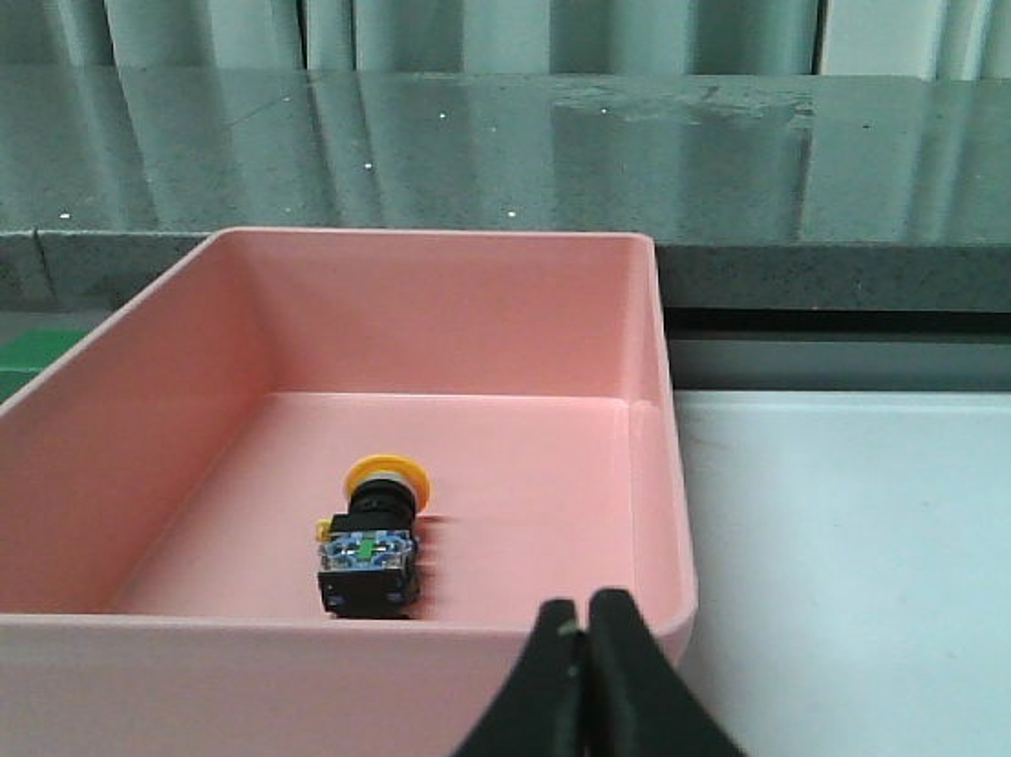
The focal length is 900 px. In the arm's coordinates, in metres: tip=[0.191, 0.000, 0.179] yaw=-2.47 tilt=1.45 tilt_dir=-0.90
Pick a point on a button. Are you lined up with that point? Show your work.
Button: at (377, 538)
Where the gripper would land, going straight down: below the picture
Gap right in the picture ≈ -0.085 m
Gap up in the picture ≈ 0.217 m
Picture right, in the arm's axes = (cos(yaw), sin(yaw)) = (cos(-2.47), sin(-2.47)) = (-0.783, -0.622)
Picture up, in the arm's axes = (-sin(yaw), cos(yaw)) = (0.622, -0.783)
Move = gap right * picture right + gap up * picture up = -0.085 * (-0.783, -0.622) + 0.217 * (0.622, -0.783) = (0.202, -0.117) m
Goal = tip + move = (0.191, 0.000) + (0.202, -0.117) = (0.393, -0.117) m
Length of the move = sqrt(0.202^2 + (-0.117)^2) = 0.233 m
Lined up (within 0.02 m)? 0.233 >= 0.02, so no
